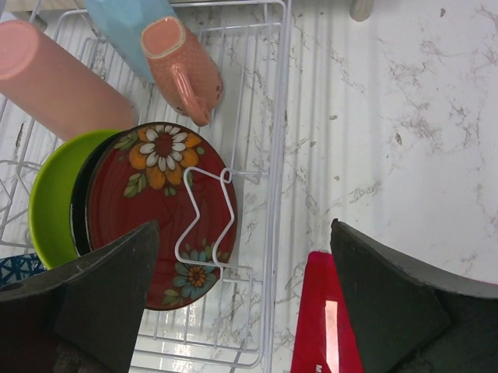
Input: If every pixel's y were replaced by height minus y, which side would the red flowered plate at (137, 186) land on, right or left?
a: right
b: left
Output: b
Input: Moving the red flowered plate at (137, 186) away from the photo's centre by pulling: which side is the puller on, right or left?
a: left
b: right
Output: a
